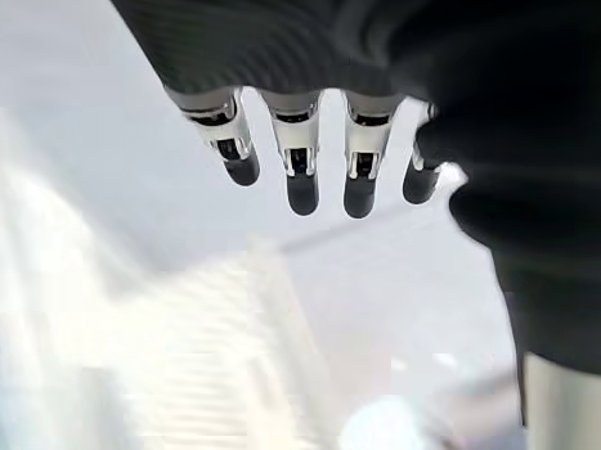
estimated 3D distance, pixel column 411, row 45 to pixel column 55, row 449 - 10.9 inches
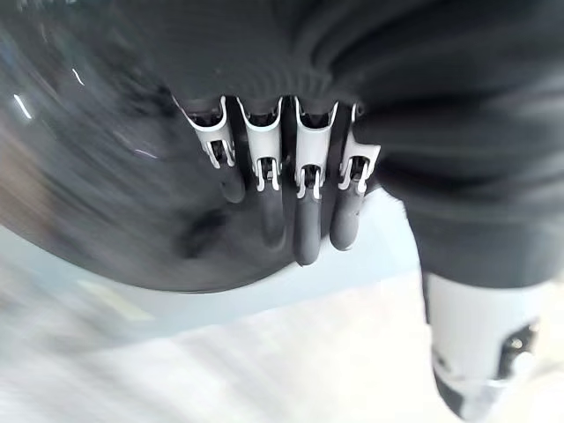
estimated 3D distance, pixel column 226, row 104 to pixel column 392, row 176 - 2.9 inches
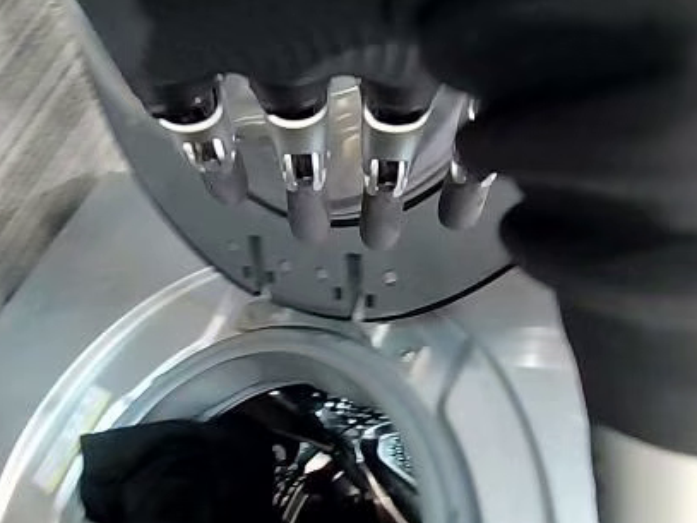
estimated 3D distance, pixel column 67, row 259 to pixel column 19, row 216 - 3.1 inches
